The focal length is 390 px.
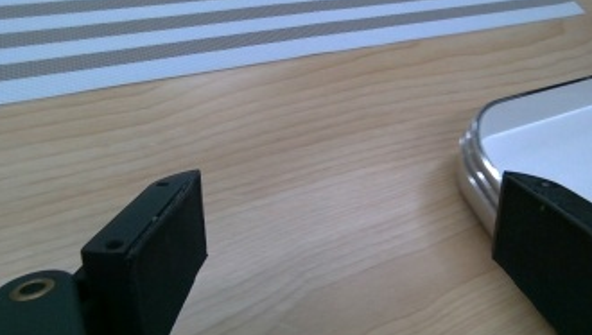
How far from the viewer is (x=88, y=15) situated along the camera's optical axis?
0.217 meters

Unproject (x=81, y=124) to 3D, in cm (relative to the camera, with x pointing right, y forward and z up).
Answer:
(-9.5, 17.8, 1.9)

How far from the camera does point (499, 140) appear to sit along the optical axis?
0.198 meters

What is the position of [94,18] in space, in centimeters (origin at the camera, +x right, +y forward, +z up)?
(-10.9, 21.6, 8.0)

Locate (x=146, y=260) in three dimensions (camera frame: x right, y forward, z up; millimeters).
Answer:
(-26, 69, -16)

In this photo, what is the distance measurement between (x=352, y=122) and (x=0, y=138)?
0.513 ft

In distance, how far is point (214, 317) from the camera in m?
0.140

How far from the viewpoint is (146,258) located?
0.069 m

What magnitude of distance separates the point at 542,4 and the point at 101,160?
327 mm

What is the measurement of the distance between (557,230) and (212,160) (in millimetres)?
137

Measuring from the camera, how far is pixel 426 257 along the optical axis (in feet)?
0.537

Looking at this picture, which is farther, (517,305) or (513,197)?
(517,305)

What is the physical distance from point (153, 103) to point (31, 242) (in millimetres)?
78

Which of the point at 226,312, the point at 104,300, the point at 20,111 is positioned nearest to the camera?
the point at 104,300

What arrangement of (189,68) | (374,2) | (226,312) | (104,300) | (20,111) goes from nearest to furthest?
(104,300), (226,312), (20,111), (189,68), (374,2)

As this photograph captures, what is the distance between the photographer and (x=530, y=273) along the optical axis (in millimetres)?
81

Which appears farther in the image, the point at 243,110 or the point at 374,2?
the point at 374,2

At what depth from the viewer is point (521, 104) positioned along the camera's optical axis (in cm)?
19.0

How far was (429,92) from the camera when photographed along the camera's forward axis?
0.220 metres

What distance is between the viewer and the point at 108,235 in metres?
0.069

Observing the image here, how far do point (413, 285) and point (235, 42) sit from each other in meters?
0.158

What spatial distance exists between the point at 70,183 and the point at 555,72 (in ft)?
0.936

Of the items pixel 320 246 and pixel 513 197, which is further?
pixel 320 246
